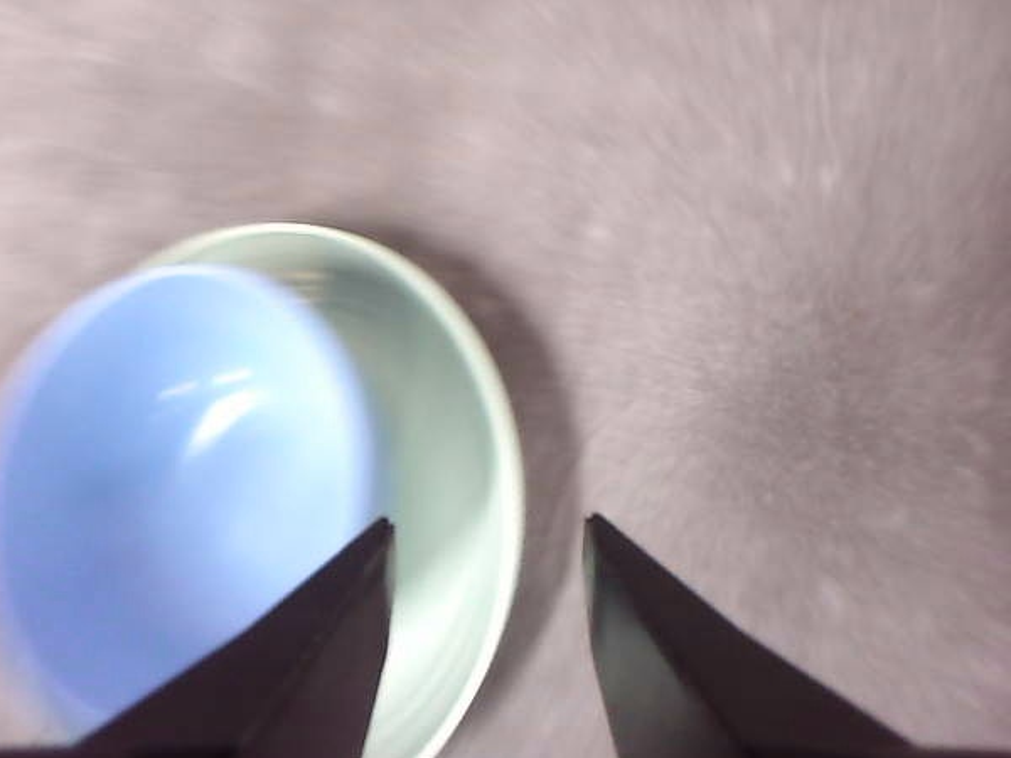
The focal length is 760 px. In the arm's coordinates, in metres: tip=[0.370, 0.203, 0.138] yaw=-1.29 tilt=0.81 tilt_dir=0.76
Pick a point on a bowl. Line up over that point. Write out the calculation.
Bowl: pixel (181, 450)
Where the gripper would land: (647, 577)
Error right in the image ~ -0.162 m
Error up in the image ~ 0.045 m
Image right, in the arm's axes = (cos(yaw), sin(yaw)) = (cos(-1.29), sin(-1.29)) = (0.277, -0.961)
Image up, in the arm's axes = (-sin(yaw), cos(yaw)) = (0.961, 0.277)
Move = error right * image right + error up * image up = -0.162 * (0.277, -0.961) + 0.045 * (0.961, 0.277) = (-0.002, 0.168) m
Target = tip + move = (0.370, 0.203) + (-0.002, 0.168) = (0.368, 0.371) m
Distance to move = sqrt((-0.002)**2 + 0.168**2) = 0.168 m
Lined up already (within 0.02 m)? 0.168 >= 0.02, so no
